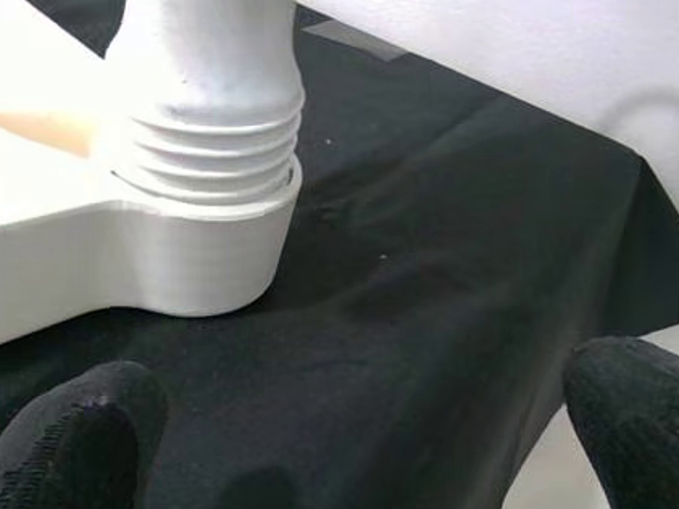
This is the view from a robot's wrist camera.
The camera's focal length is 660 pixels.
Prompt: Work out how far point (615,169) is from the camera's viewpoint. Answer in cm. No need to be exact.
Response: 36

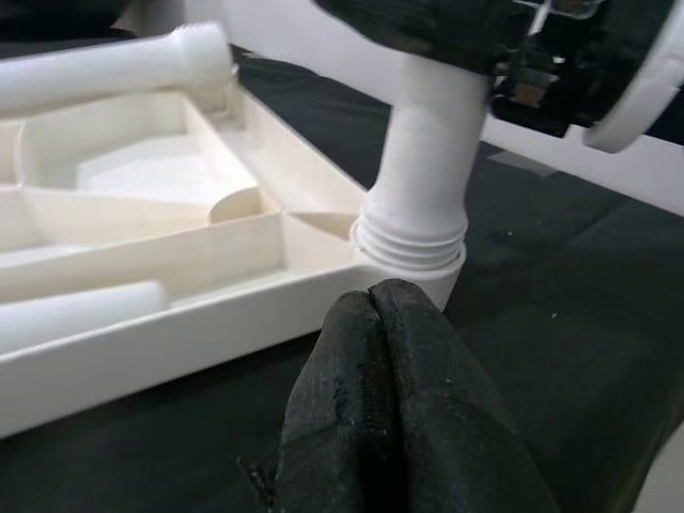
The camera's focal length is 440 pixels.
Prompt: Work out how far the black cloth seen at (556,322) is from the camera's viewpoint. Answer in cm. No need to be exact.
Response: 24

